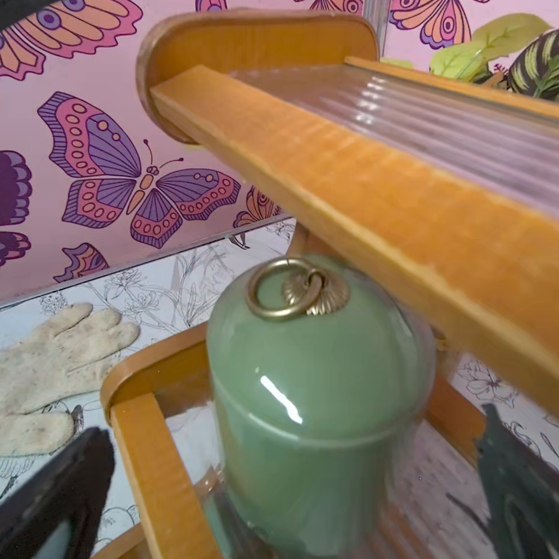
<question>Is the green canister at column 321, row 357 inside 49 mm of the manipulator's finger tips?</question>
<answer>Yep.</answer>
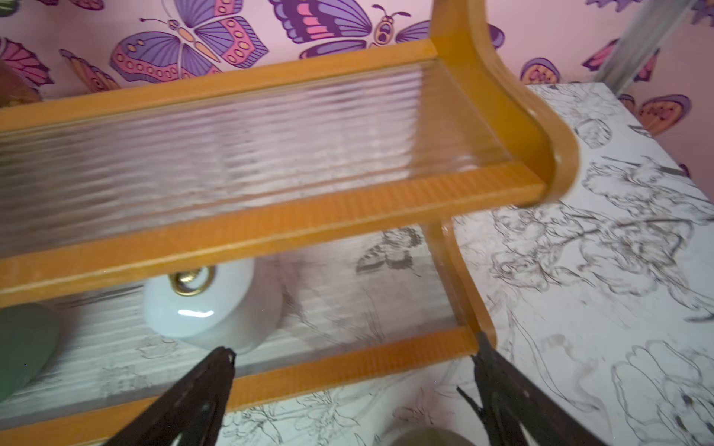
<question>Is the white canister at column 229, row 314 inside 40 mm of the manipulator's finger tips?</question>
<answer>Nope.</answer>
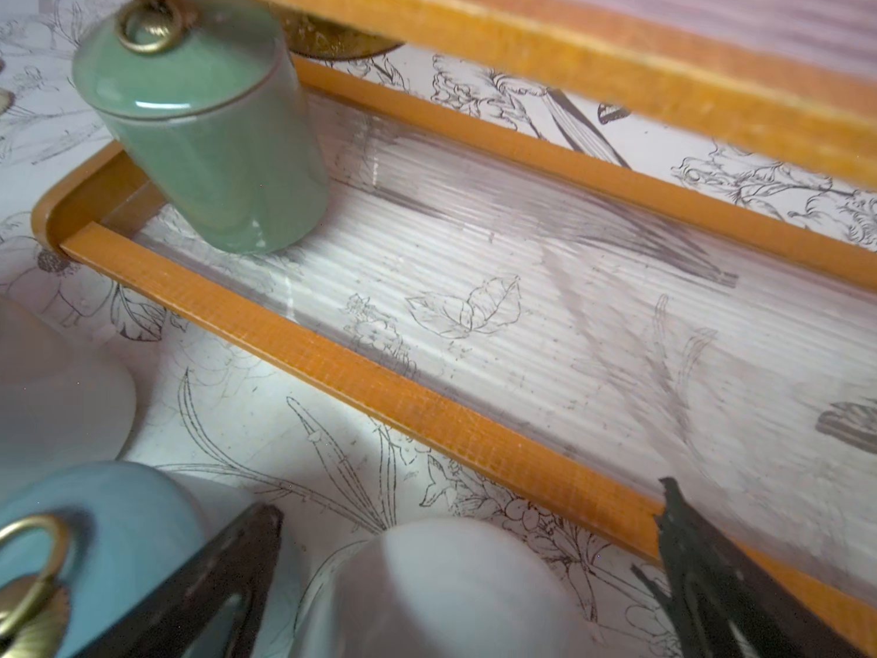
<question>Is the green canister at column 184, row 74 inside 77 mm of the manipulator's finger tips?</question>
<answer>Nope.</answer>
